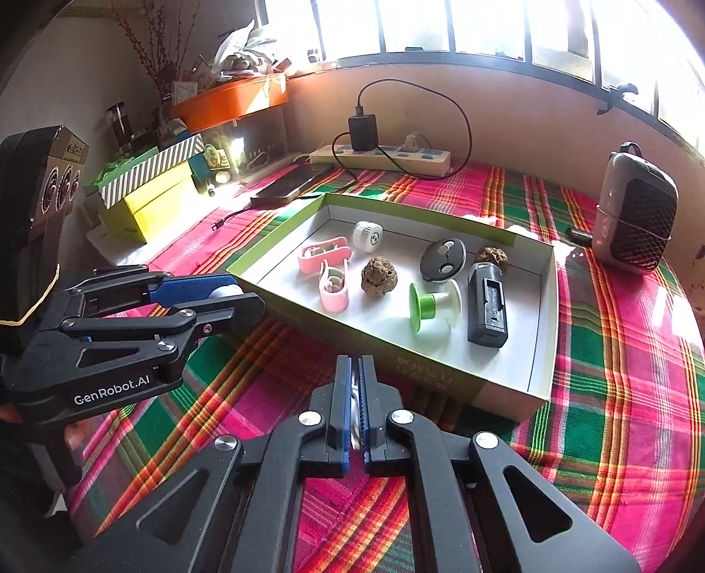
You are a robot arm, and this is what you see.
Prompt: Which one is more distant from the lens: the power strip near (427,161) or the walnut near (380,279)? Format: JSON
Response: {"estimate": "power strip"}

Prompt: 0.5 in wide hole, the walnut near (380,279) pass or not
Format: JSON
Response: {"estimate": false}

